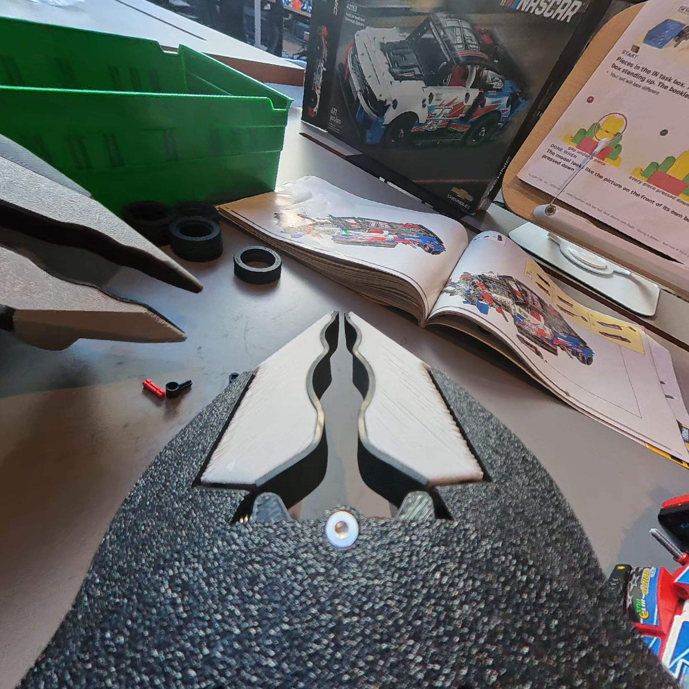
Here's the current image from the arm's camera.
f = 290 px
The distance between the lens and the red-blue car model at x=663, y=596 is 14.4 centimetres.
Measured from the camera, the surface at x=378, y=156 is 57.1 centimetres away.
The distance from the red-blue car model at x=663, y=596 to the surface at x=341, y=335 is 23.2 centimetres.
The direct distance between the counter at x=261, y=335 and the surface at x=606, y=491 works out to 27.5 centimetres.
From the lens, the counter at x=261, y=335 is about 22.8 centimetres away.
Between the surface at x=341, y=335 and the surface at x=584, y=286, the one closer to the camera is the surface at x=341, y=335.
The distance between the lens and the surface at x=310, y=160 is 50.0 centimetres.
